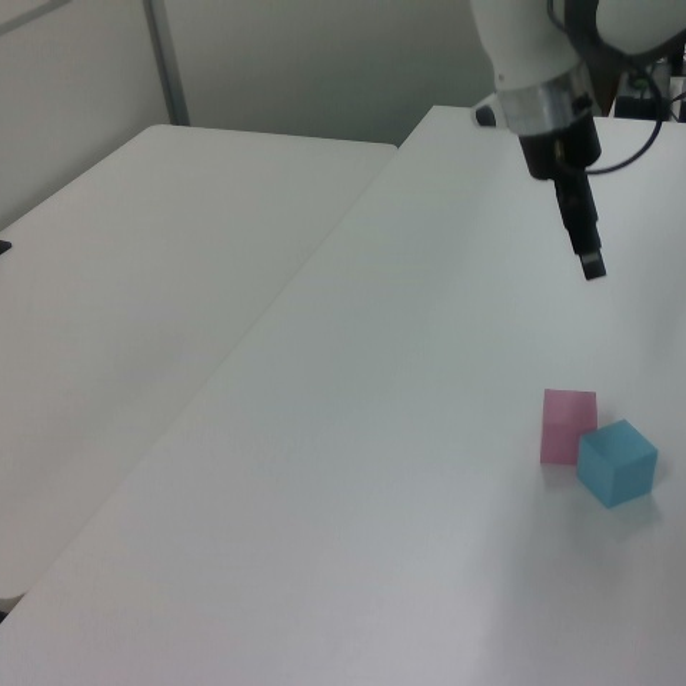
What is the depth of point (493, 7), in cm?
78.9
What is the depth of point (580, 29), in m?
0.72
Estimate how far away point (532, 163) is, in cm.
88.2
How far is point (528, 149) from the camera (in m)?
0.87
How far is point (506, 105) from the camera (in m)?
0.85
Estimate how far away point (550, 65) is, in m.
0.81
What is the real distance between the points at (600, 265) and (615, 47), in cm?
25.5
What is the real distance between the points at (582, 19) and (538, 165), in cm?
18.6
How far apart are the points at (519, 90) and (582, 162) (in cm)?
9.9
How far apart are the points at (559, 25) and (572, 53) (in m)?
0.03
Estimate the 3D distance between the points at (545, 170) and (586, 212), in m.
0.06
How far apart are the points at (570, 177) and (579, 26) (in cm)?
18.2
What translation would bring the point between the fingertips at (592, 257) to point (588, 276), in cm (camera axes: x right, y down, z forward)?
-1.5, 2.4, -4.2
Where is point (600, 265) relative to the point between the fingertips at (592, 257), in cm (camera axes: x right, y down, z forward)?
-0.4, 1.2, -5.1
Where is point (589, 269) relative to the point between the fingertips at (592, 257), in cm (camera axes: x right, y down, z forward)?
-1.6, 1.7, -5.4
